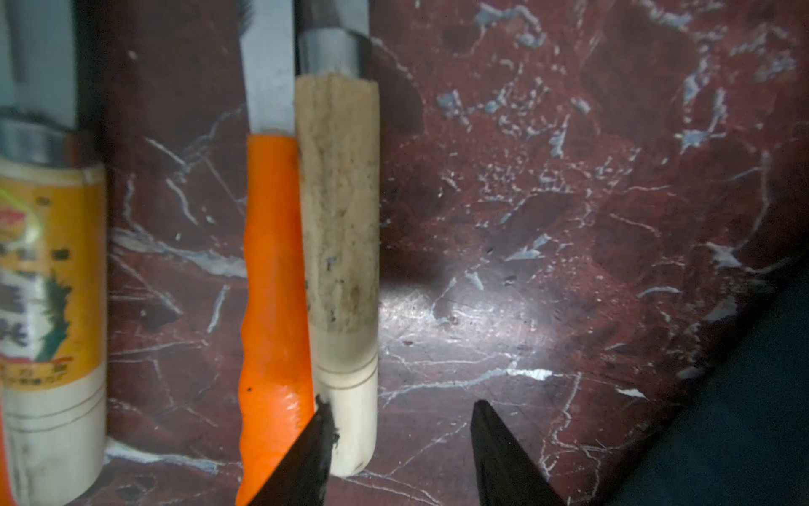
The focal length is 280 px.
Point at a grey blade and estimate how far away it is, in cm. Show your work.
Position in the image: (276, 79)
Edge pixels: (242, 68), (295, 67)
Span in the image = √((295 − 242)² + (68 − 67)²) = 53 px
Physical span ≈ 1.4 cm
Distance from the camera = focal length × physical span ÷ span in the image = 280 × 1.4 ÷ 53 = 7.4 cm
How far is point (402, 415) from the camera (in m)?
0.130
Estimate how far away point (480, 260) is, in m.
0.104
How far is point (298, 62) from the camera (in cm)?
7.3
